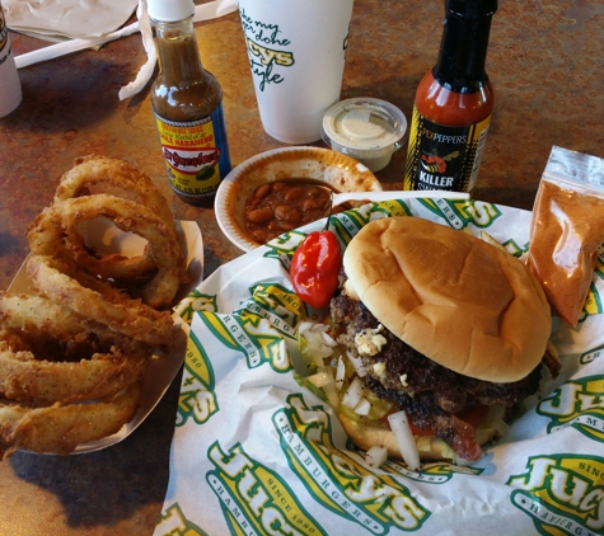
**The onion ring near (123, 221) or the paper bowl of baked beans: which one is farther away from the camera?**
paper bowl of baked beans

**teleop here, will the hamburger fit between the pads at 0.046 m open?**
no

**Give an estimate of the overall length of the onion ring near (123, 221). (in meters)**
0.088

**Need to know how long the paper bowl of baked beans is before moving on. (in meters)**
0.107

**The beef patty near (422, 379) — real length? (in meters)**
0.107

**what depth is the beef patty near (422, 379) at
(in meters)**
0.483

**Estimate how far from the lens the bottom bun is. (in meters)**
0.489

